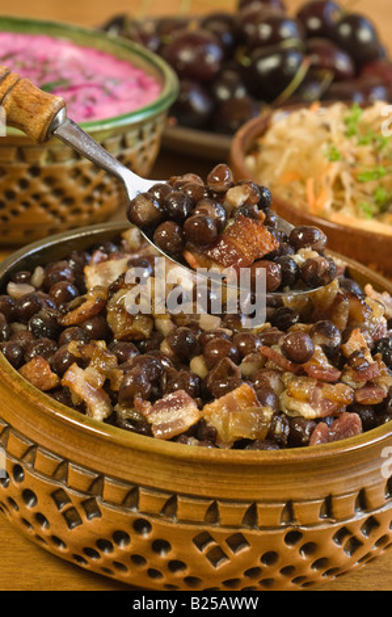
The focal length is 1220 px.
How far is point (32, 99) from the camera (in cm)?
35.6
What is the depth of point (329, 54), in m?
0.612
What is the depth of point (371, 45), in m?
0.635
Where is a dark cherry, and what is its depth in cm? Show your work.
Pixel: (194, 55)
Edges: (167, 45), (220, 64)
Apparent span = √((220 - 167)² + (64 - 45)²) = 56 px
Physical span ≈ 2.8 cm
Depth = focal length × physical span / apparent span = 1220 × 2.8 / 56 = 61.0 cm
